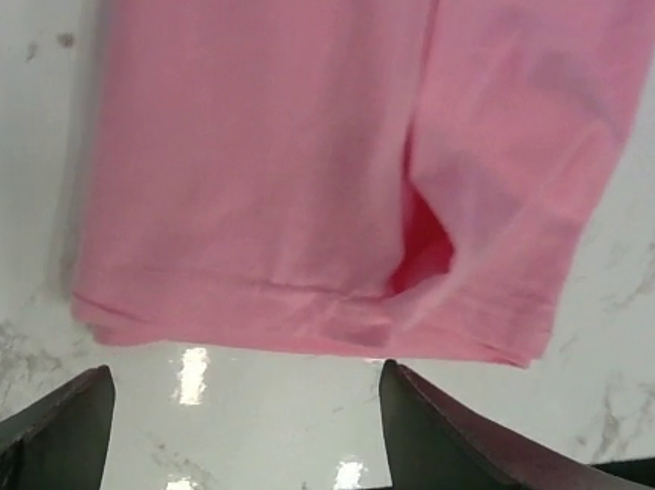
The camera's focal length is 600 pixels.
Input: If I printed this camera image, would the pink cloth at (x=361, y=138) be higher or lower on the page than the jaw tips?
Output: Higher
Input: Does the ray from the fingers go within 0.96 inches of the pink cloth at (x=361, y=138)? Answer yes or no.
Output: No
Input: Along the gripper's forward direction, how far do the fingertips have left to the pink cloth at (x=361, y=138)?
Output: 0.116 metres
